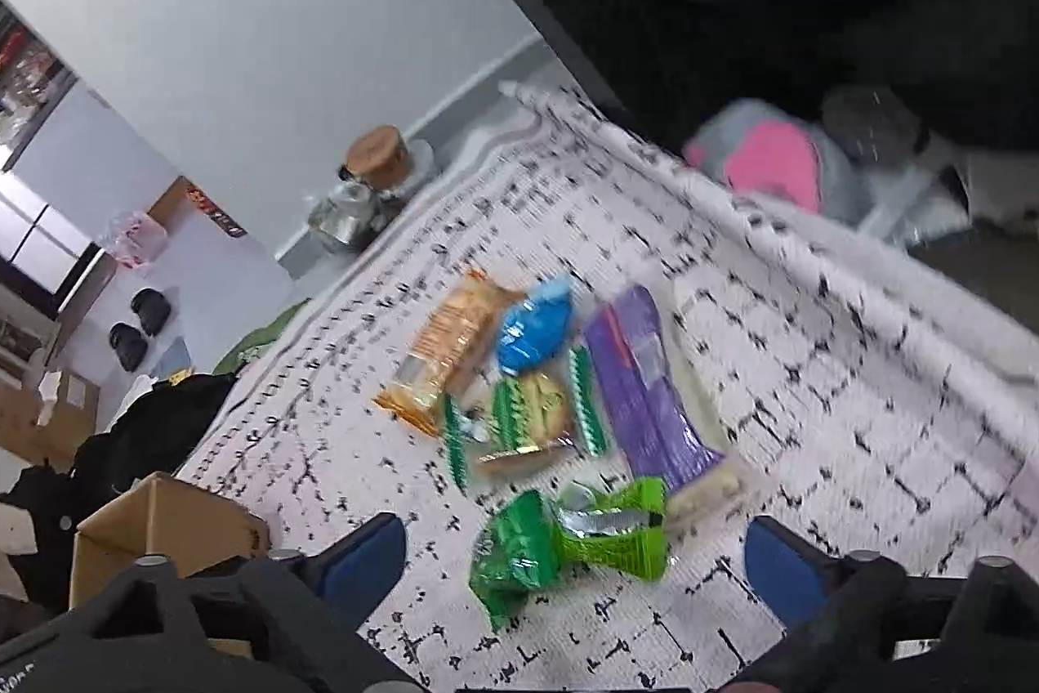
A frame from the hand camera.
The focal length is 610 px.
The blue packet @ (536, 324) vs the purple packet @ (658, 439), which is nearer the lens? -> That's the purple packet.
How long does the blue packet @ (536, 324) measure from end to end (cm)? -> My estimate is 5.1 centimeters.
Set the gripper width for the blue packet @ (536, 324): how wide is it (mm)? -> Probably around 32 millimeters.
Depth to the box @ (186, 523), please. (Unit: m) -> Estimated at 0.311 meters.
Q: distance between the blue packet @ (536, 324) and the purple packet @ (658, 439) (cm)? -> Roughly 9.9 centimeters in a straight line.
